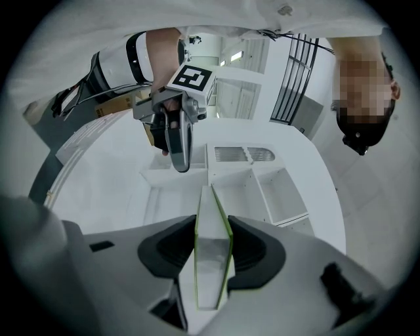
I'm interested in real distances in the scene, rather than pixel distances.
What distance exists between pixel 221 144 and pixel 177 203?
0.612 metres

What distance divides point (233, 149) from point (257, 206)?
0.471 m

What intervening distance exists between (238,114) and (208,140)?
206.1 centimetres

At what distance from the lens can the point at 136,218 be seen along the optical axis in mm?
515

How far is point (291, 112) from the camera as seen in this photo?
205.1 centimetres

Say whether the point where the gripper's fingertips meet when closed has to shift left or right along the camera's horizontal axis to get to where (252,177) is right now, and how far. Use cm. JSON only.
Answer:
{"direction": "right", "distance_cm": 29.8}

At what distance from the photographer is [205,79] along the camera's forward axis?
12.4cm

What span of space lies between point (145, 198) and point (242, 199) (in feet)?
2.535

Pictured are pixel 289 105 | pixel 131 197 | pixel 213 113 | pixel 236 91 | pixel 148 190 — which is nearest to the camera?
pixel 131 197

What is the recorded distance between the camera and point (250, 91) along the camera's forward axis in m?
1.932

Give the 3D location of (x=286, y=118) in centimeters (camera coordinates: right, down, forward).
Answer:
(205.6, -137.2, 218.3)

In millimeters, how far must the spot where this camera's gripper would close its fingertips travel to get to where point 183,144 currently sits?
111

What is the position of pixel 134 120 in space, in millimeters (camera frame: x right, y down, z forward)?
(-515, -319, 524)

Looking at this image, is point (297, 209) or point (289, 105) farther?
point (289, 105)

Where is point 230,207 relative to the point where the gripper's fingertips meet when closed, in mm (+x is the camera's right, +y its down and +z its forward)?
(154, 248, 627)

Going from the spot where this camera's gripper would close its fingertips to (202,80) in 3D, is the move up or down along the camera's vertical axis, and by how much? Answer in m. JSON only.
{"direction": "up", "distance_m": 0.187}

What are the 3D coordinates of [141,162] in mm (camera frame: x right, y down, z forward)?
(-511, -43, 634)

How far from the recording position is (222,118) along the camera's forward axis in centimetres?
187.7

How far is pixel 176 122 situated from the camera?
0.496 ft

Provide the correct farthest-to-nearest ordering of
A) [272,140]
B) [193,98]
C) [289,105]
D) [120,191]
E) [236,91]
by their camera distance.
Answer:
[236,91] > [289,105] > [272,140] > [120,191] > [193,98]

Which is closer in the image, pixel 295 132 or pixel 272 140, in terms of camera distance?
pixel 272 140

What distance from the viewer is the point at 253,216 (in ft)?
2.084

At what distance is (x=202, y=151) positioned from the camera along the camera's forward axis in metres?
0.841

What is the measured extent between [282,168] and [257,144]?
0.312m

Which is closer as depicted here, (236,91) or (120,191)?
(120,191)

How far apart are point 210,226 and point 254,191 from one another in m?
0.640

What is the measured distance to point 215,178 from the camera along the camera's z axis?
2.402 feet
